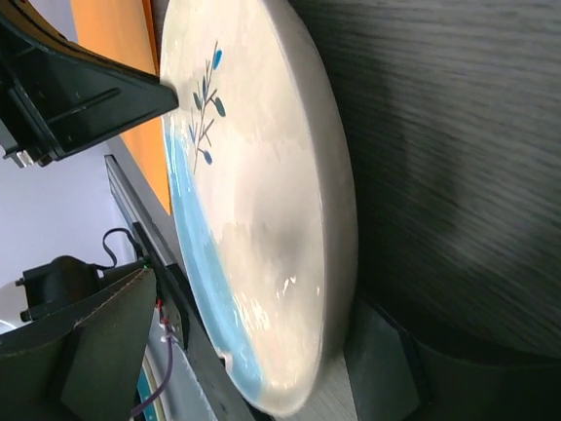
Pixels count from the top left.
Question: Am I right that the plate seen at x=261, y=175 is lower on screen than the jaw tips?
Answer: No.

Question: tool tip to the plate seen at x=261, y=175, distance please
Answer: Approximately 0.046m.

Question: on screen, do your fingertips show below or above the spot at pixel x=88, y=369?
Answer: Above.

